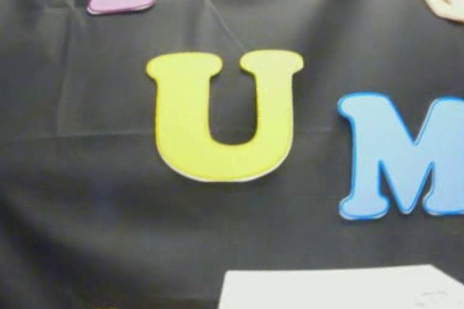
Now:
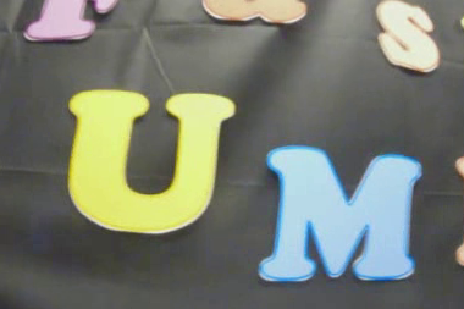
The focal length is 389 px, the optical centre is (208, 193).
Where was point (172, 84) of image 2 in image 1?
[242, 44]
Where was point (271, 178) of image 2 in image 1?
[343, 124]
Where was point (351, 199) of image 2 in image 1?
[416, 140]
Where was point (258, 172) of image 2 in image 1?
[330, 119]
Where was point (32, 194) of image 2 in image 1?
[119, 156]
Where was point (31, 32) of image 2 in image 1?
[93, 6]
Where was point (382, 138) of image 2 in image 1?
[438, 83]
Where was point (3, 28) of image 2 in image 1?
[63, 5]
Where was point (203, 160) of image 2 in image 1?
[281, 110]
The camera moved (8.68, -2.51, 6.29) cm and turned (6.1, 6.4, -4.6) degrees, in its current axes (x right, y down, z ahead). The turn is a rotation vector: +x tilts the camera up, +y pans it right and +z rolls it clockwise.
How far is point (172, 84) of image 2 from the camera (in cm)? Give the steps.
Same point in image 1: (242, 44)
Lens distortion: too large to triangulate
Depth by eye ≈ 82.8 cm
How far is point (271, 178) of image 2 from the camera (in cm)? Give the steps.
Same point in image 1: (343, 124)
Lens distortion: too large to triangulate
Depth by eye ≈ 79.9 cm
